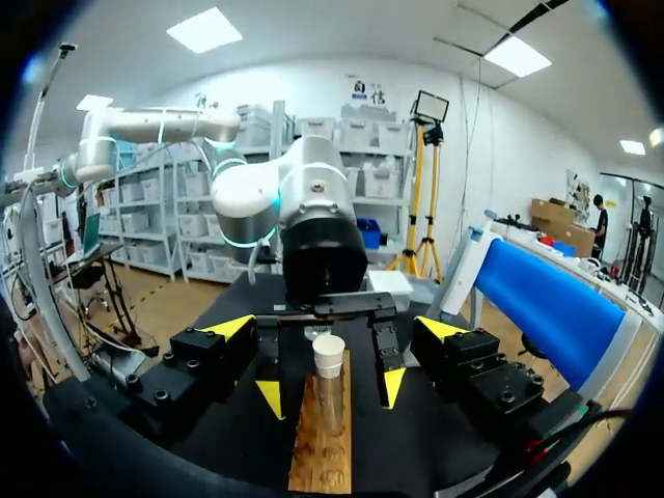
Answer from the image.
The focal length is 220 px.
How much farther from the camera is pixel [178, 169] than pixel [378, 149]?
37.0 centimeters
How much more remote from the camera is pixel [198, 253] than pixel [297, 384]?
169.9 centimeters
Depth reading at the stoppered tube seen at [330, 364]?
12.7 centimeters
